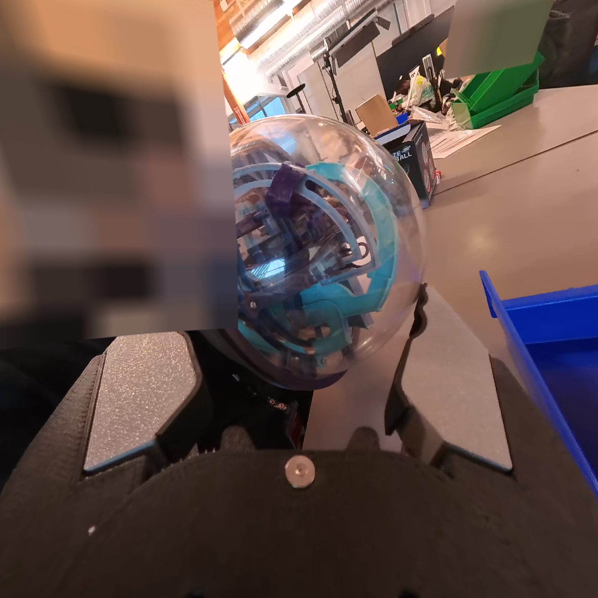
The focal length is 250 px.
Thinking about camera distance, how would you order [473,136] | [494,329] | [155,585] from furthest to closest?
[473,136] > [494,329] > [155,585]

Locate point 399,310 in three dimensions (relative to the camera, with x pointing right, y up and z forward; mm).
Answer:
(48, -5, 119)

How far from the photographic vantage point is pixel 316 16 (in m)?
4.795

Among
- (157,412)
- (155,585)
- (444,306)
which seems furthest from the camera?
(444,306)

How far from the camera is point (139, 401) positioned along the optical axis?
6.7 centimetres

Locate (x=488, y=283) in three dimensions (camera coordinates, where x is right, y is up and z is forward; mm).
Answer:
(163, 13, 217)

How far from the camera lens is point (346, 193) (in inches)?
4.53

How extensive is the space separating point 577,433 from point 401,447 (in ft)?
0.429

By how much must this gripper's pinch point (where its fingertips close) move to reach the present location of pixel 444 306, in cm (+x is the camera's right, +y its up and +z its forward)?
(6.3, -1.7, -4.6)

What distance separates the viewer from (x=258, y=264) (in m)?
0.110

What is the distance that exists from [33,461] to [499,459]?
102 millimetres

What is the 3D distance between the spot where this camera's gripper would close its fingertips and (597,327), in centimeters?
28.6

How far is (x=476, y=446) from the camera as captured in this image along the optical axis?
0.058m

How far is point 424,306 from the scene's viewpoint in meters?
0.108

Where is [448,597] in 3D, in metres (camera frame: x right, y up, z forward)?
(0.022, -0.043, 0.036)

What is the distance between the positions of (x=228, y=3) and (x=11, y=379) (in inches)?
231.75

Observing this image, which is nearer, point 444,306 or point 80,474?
point 80,474

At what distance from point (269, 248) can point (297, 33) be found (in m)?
7.176

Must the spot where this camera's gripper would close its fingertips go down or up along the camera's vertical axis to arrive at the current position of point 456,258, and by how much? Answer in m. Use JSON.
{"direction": "up", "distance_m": 0.054}

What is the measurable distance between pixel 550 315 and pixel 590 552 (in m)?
0.271

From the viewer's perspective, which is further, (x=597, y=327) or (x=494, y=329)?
(x=494, y=329)

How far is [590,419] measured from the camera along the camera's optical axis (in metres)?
0.194

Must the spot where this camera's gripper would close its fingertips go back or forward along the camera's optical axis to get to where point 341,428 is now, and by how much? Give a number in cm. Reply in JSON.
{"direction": "forward", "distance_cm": 13.2}

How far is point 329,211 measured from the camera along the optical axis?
4.43 inches

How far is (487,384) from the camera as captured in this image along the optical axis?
7.3 centimetres

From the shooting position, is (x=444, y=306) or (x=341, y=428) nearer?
(x=444, y=306)

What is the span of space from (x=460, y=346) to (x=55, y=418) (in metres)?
0.119
